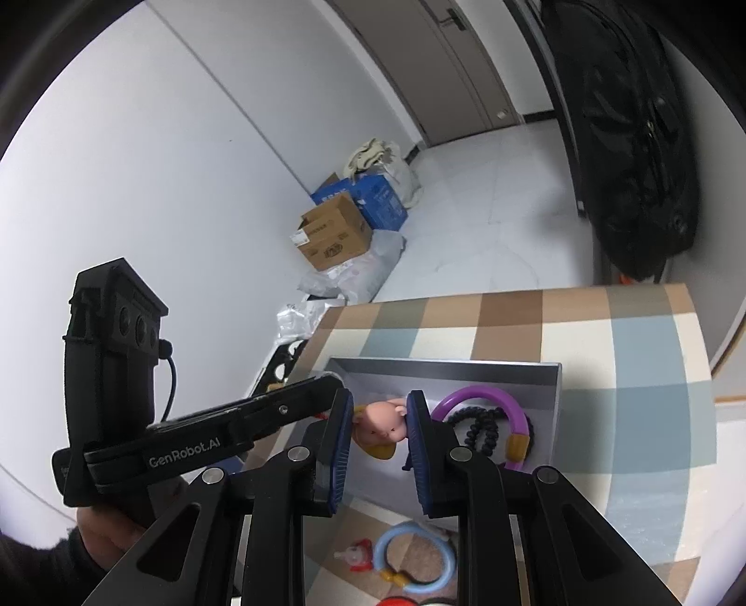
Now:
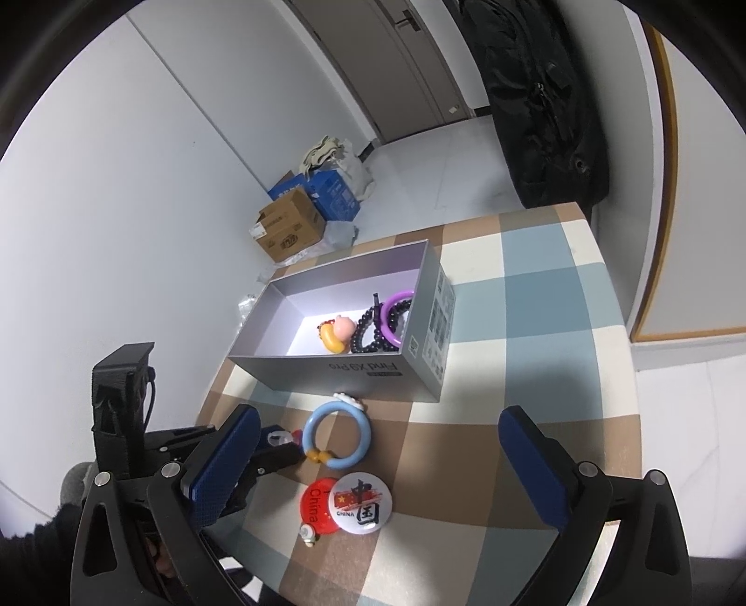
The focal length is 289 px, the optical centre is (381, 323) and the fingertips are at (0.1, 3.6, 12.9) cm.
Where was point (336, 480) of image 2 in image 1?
[413, 603]
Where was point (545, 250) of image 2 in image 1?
[656, 353]
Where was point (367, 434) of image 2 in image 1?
[452, 567]
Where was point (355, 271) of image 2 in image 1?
[458, 373]
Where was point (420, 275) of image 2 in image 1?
[556, 418]
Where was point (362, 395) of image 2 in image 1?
[449, 526]
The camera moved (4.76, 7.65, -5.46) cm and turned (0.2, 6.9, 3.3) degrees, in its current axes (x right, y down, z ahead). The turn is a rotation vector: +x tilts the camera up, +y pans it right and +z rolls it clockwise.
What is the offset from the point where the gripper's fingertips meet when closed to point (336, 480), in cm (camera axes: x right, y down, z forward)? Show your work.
In image 1: (413, 603)
Lens distortion: too large to triangulate
Estimated depth ≈ 17.7 cm
Right of the camera ≈ -3.1 cm
Down from the camera ≈ 10.9 cm
Offset = (right, down, depth) − fingertips = (-3.1, 10.9, 17.7) − (0.1, 3.6, 12.9) = (-3.2, 7.3, 4.8) cm
Would closing now pinch that exact spot? no
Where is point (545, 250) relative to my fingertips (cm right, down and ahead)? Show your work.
In image 1: (656, 353)
Lens distortion: too large to triangulate
Estimated depth ≈ 21.8 cm
Right of the camera ≈ 14.4 cm
Down from the camera ≈ -6.4 cm
Offset = (right, down, depth) − fingertips = (14.4, -6.4, 21.8) − (0.1, 3.6, 12.9) = (14.3, -10.0, 8.9) cm
Would closing now pinch that exact spot? no
